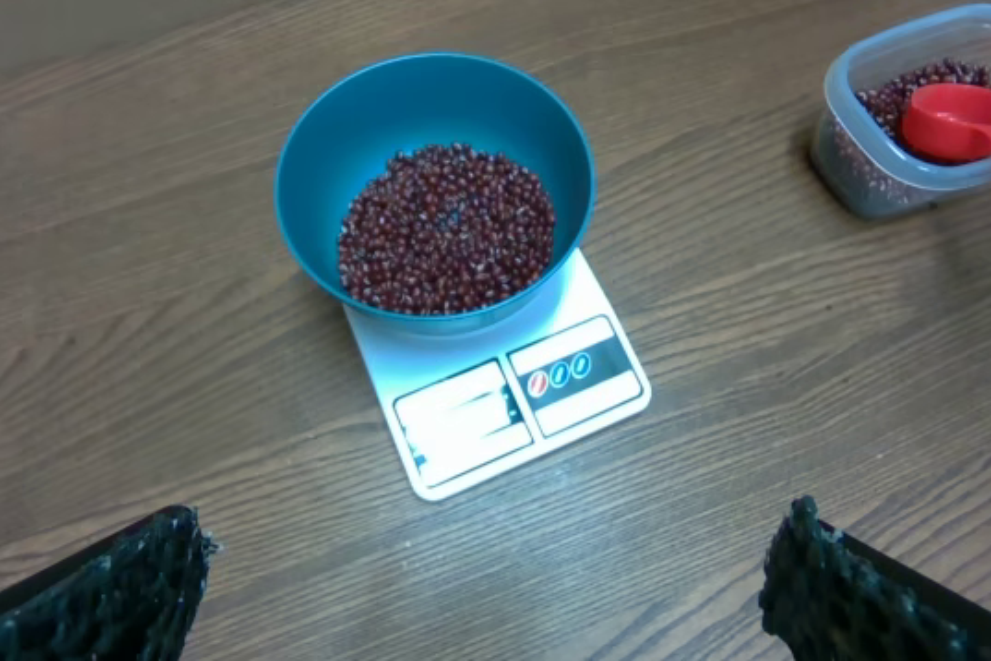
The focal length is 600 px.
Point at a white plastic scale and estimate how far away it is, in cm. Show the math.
Pixel: (491, 394)
Edge pixels: (383, 408), (616, 320)
Span in pixels = sqrt((616 - 383)^2 + (408 - 320)^2) = 249 px
Real span ≈ 15.1 cm
Depth = focal length * real span / span in pixels = 600 * 15.1 / 249 = 36.4 cm
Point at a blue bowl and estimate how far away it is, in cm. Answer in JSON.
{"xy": [417, 100], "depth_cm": 36.4}
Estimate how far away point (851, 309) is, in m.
0.400
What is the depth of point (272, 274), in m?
0.407
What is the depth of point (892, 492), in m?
0.354
